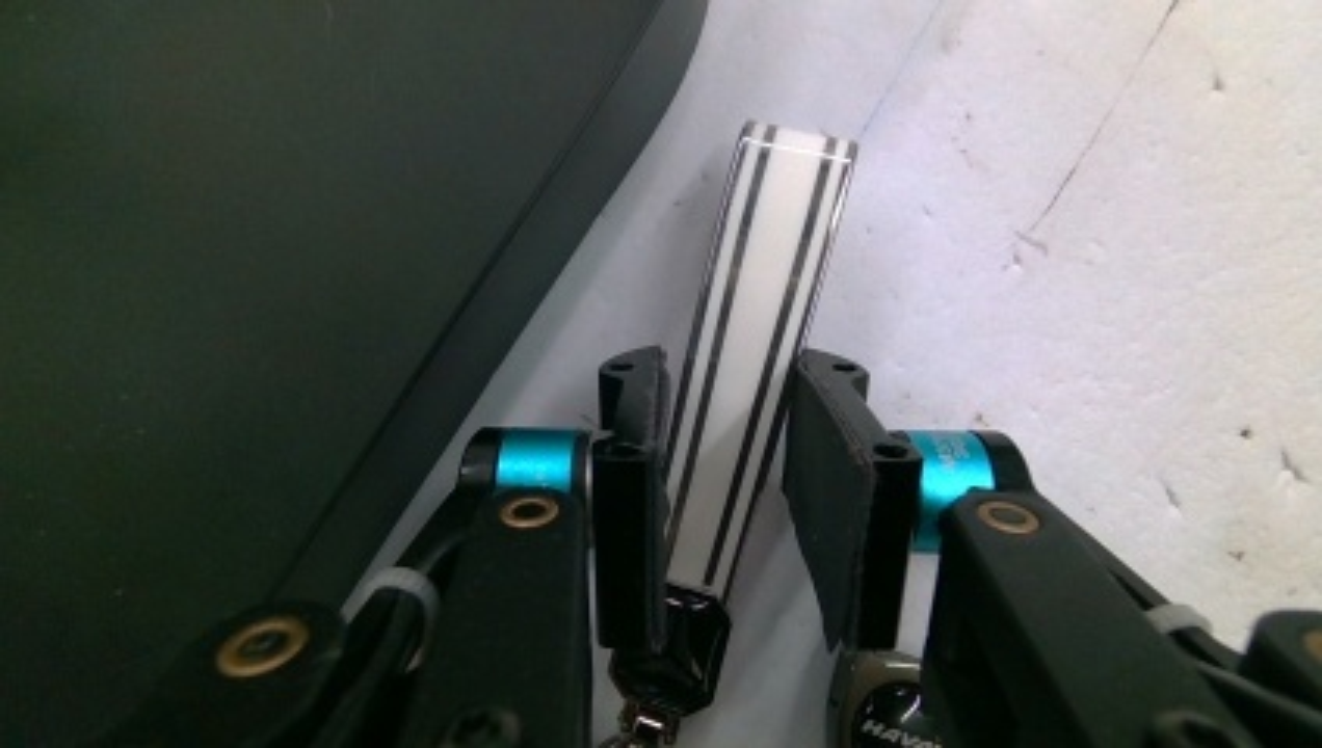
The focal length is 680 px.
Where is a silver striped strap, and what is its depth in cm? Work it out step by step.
Location: (787, 185)
Endpoints: (681, 583), (801, 131)
Apparent size = √((801 − 681)² + (583 − 131)²) = 468 px
Physical size ≈ 7.3 cm
Distance from the camera = focal length × physical size / apparent size = 680 × 7.3 / 468 = 10.6 cm
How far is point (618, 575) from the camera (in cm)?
7.6
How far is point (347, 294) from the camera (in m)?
0.12
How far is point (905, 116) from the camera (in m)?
0.12
